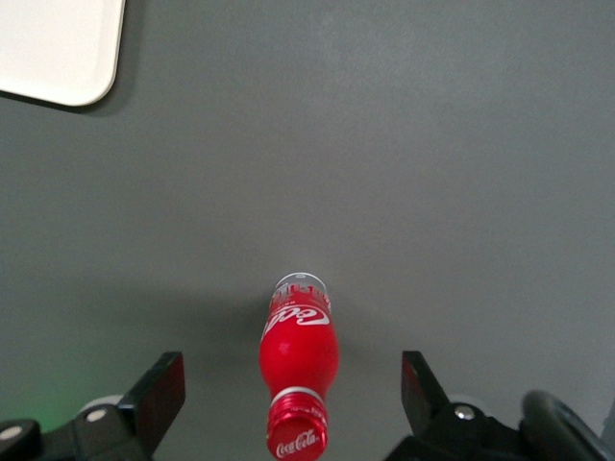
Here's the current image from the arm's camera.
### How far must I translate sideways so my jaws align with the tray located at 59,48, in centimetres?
left 19.4

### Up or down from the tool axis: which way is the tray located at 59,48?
up

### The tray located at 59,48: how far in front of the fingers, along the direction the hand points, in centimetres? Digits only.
16.3

